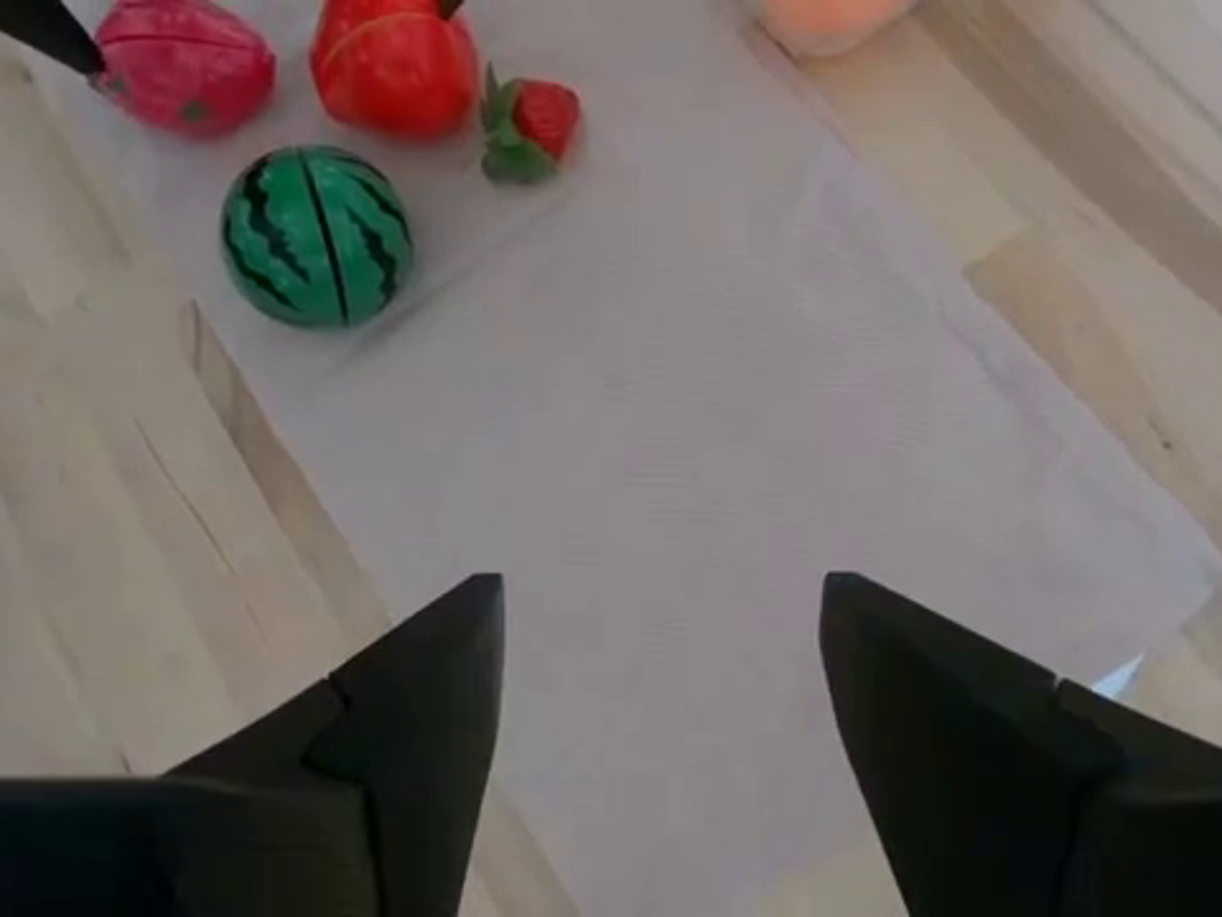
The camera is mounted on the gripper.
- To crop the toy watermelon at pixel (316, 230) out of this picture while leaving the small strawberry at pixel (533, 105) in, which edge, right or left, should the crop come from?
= left
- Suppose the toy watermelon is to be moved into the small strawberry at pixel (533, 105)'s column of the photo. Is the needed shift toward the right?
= yes
